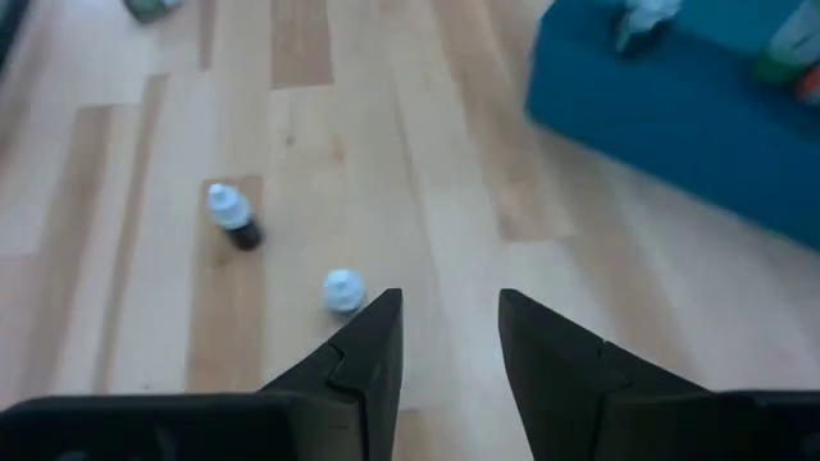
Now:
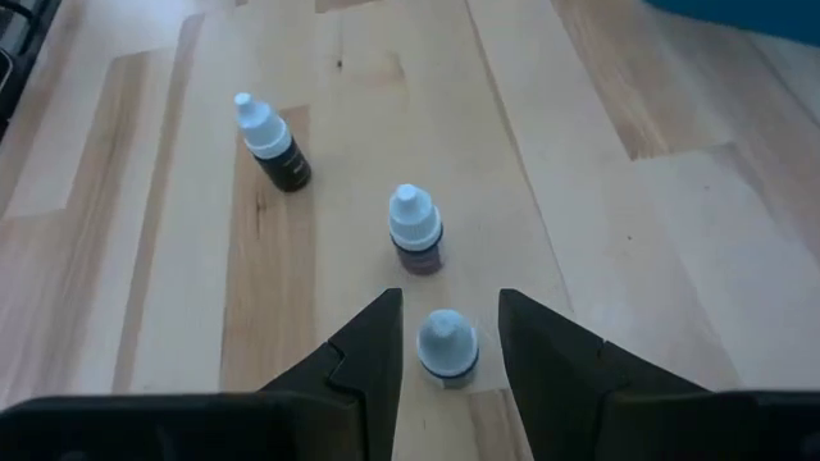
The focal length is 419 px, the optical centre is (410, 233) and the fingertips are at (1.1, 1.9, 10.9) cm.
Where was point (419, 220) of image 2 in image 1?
[347, 294]
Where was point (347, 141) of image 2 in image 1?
[295, 210]
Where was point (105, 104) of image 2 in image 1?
[72, 153]
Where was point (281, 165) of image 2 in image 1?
[240, 233]
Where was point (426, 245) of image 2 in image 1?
[351, 308]
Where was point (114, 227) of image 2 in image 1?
[86, 273]
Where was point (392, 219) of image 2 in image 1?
[327, 290]
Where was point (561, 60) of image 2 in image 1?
[464, 155]
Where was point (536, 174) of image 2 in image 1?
[437, 250]
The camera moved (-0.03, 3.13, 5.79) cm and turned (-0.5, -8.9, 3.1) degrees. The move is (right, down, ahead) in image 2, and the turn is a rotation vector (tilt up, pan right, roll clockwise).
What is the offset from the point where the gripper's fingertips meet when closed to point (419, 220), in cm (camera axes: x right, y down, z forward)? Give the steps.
In image 1: (347, 294)
Lens distortion: small
Corrected for the turn = (347, 294) rotated by (0.5, 8.9, -3.1) degrees = (416, 291)
Disparity in y = 291 - 220 = 71 px
Pixels from centre = 291 - 233 = 58 px
Depth = (focal length × move down - pixels from centre × move ahead) / disparity = (419 × 3.13 - 58 × 5.79) / 71 = (1311.47 - 335.82) / 71 = 975.65 / 71 = 13.7 cm
Right of the camera = (x - centre x) × depth / focal length = (419 - 410) × 13.7 / 419 = 0.3 cm
Down from the camera = (y - centre y) × depth / focal length = (220 - 233) × 13.7 / 419 = -0.4 cm
Offset = (right, down, depth) - fingertips = (0.3, -0.4, 13.7) - (1.1, 1.9, 10.9) = (-0.8, -2.3, 2.8) cm
Is that point where the fingertips would close? no
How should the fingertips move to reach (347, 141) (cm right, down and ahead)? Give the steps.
In image 1: (295, 210)
Lens distortion: small
Corrected for the turn = (295, 210) rotated by (0.5, 8.9, -3.1) degrees = (361, 211)
Disparity in y = 211 - 141 = 70 px
Pixels from centre = 211 - 233 = -22 px
Depth = (focal length × move down - pixels from centre × move ahead) / disparity = (419 × 3.13 - (-22) × 5.79) / 70 = (1311.47 - (-127.38)) / 70 = 1438.85 / 70 = 20.6 cm
Right of the camera = (x - centre x) × depth / focal length = (347 - 410) × 20.6 / 419 = -3.1 cm
Down from the camera = (y - centre y) × depth / focal length = (141 - 233) × 20.6 / 419 = -4.5 cm
Offset = (right, down, depth) - fingertips = (-3.1, -4.5, 20.6) - (1.1, 1.9, 10.9) = (-4.2, -6.4, 9.7) cm
Is that point where the fingertips would close? no
